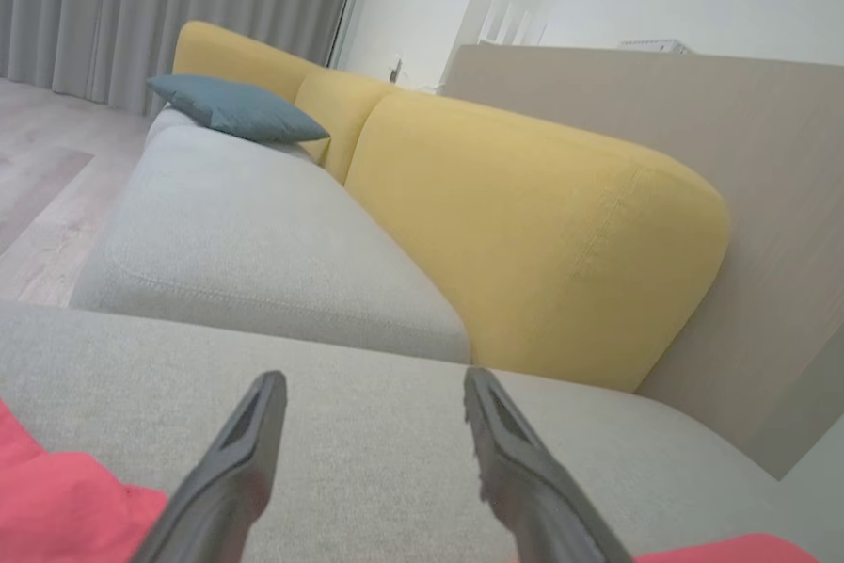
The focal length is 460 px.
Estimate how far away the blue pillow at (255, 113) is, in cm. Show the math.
Actual size ≈ 64.6 cm
Edges: (148, 83), (328, 134)
Size in pixels = √((328 - 148)² + (134 - 83)²) = 187 px
Depth = focal length · actual size / size in pixels = 460 · 64.6 / 187 = 158.9 cm
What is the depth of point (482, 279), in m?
0.81
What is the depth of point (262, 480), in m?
0.08
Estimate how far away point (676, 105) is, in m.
0.87
